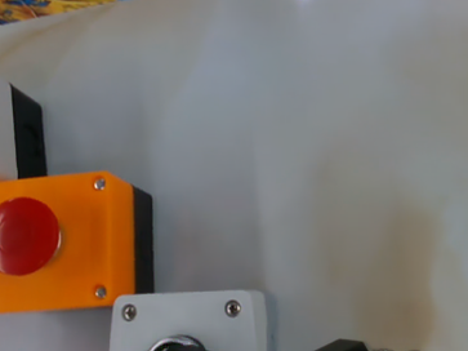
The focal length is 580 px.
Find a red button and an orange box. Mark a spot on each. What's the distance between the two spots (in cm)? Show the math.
Red button: at (21, 232), depth ~ 29.5 cm
Orange box: at (63, 257), depth ~ 30.9 cm
Difference across the image ~ 2.1 cm
Depth difference = 30.9 - 29.5 = 1.4 cm
Total distance = sqrt(difference across the image**2 + depth difference**2) = sqrt(2.1**2 + 1.4**2) = 2.5 cm
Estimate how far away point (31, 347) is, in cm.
37.6
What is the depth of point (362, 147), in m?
0.36
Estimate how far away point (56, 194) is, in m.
0.32
